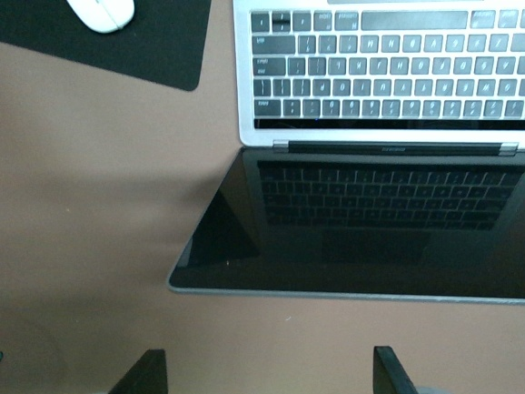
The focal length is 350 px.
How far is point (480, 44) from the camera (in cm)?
30.9
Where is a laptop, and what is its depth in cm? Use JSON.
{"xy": [398, 122], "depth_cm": 33.6}
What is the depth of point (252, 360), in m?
0.44
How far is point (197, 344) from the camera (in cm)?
43.8
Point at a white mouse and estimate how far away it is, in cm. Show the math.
Position in the image: (102, 15)
Edge pixels: (78, 16), (132, 16)
Apparent span = 132 - 78 = 54 px
Actual span ≈ 4.8 cm
Distance from the camera = focal length * actual span / apparent span = 350 * 4.8 / 54 = 31.1 cm
